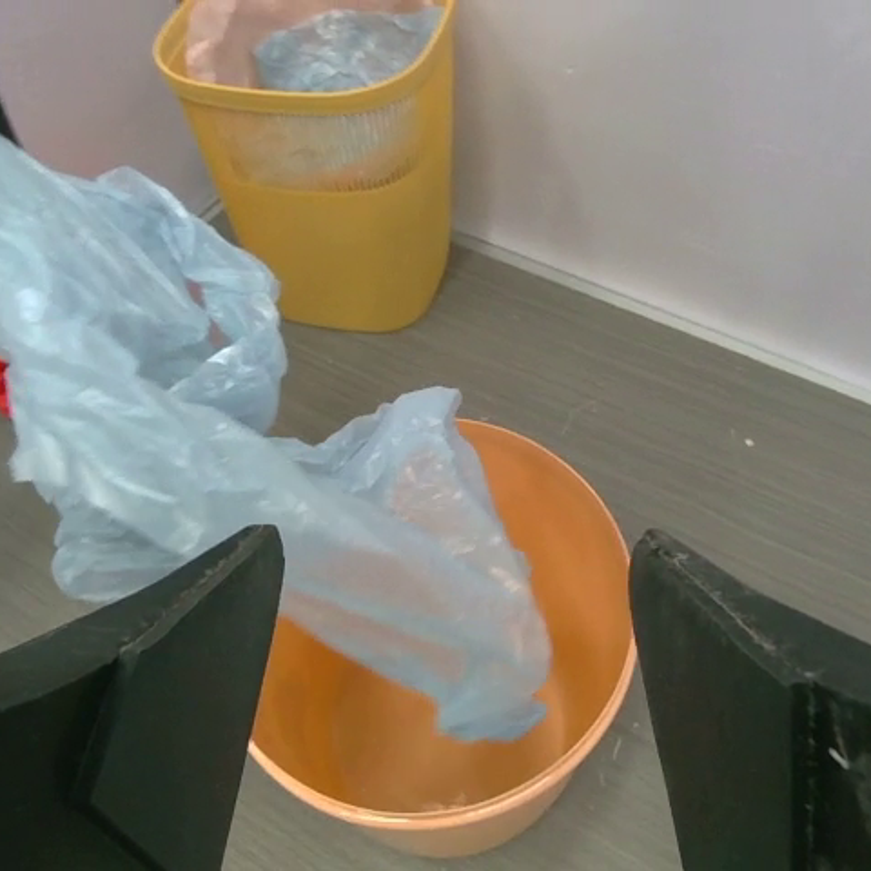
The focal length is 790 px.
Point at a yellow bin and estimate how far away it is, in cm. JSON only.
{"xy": [327, 162], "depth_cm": 67.6}
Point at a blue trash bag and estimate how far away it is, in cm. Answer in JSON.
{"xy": [135, 331], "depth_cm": 25.5}
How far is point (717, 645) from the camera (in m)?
0.096
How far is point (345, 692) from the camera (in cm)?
64.0
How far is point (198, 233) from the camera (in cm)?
30.1
